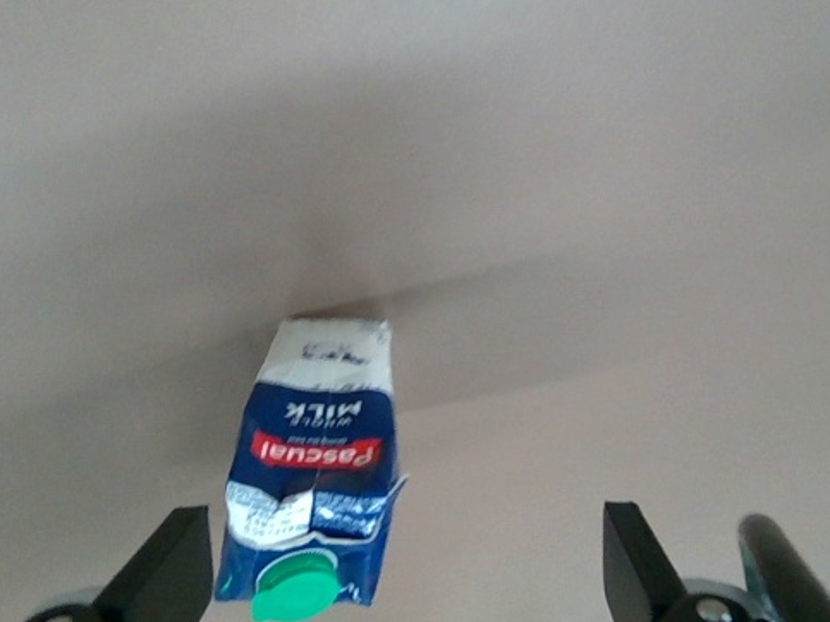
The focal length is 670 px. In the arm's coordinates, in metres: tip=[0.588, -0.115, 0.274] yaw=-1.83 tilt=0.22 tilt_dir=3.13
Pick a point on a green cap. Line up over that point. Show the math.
Green cap: at (296, 586)
Going straight down, the gripper lands at: (404, 224)
Gap right in the image ≈ -0.047 m
Gap up in the image ≈ -0.092 m
Image right, in the arm's axes = (cos(yaw), sin(yaw)) = (cos(-1.83), sin(-1.83)) = (-0.256, -0.967)
Image up, in the arm's axes = (-sin(yaw), cos(yaw)) = (0.967, -0.256)
Move = gap right · image right + gap up · image up = -0.047 · (-0.256, -0.967) + (-0.092) · (0.967, -0.256) = (-0.077, 0.069) m
Target = tip + move = (0.588, -0.115) + (-0.077, 0.069) = (0.511, -0.046) m
Distance to move = √((-0.077)² + 0.069²) = 0.103 m
Lined up to begin with (within 0.02 m)? 0.103 ≥ 0.02, so no
